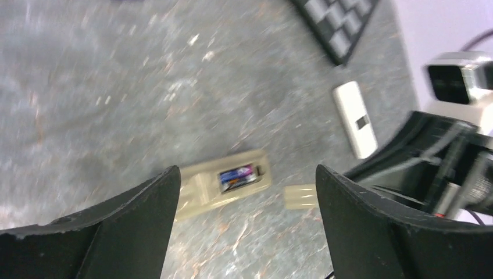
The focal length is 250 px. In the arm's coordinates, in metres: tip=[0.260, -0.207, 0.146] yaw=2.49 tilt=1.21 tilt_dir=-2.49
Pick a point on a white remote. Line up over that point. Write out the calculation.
White remote: at (348, 98)
Going straight down, the gripper lands at: (175, 184)
Error right in the image ≈ 0.281 m
Error up in the image ≈ 0.153 m
Image right, in the arm's axes = (cos(yaw), sin(yaw)) = (cos(2.49), sin(2.49)) = (-0.795, 0.606)
Image up, in the arm's axes = (-sin(yaw), cos(yaw)) = (-0.606, -0.795)
Move = error right × image right + error up × image up = 0.281 × (-0.795, 0.606) + 0.153 × (-0.606, -0.795) = (-0.316, 0.049) m
Goal = tip + move = (0.260, -0.207) + (-0.316, 0.049) = (-0.056, -0.158) m
Length of the move = √((-0.316)² + 0.049²) = 0.320 m
Lined up before the move (within 0.02 m)? 0.320 ≥ 0.02, so no
